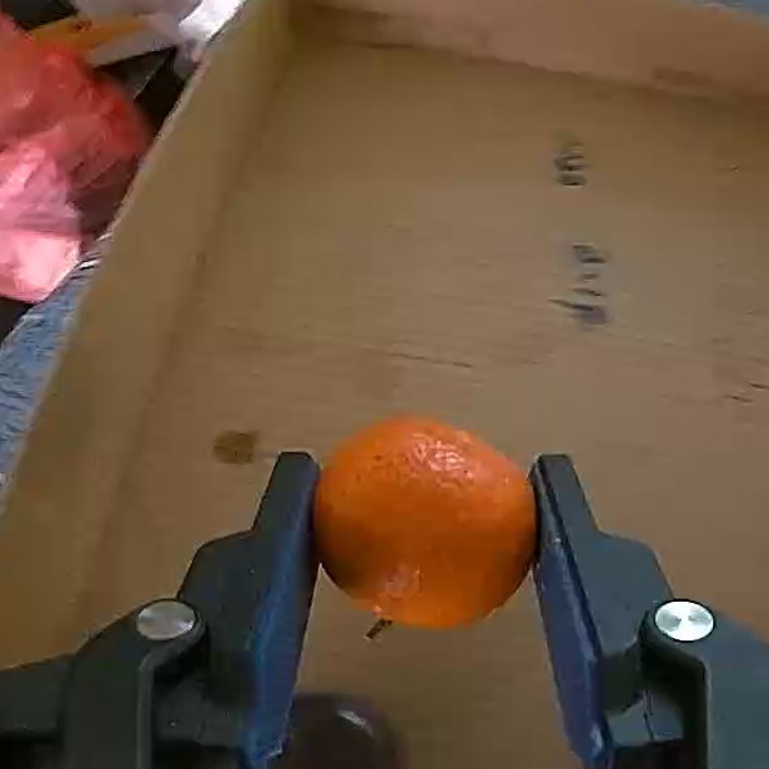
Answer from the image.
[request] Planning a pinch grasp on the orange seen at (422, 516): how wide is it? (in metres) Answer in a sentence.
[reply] The physical width of the orange seen at (422, 516) comes out to 0.030 metres.
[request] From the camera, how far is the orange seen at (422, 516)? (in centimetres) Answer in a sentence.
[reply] The distance from the camera to the orange seen at (422, 516) is 9.7 centimetres.
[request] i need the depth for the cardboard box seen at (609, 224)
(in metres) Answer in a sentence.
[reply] The camera is separated from the cardboard box seen at (609, 224) by 0.216 metres.
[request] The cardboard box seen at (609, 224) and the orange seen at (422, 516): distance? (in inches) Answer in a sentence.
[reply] The straight-line distance between the cardboard box seen at (609, 224) and the orange seen at (422, 516) is 5.4 inches.
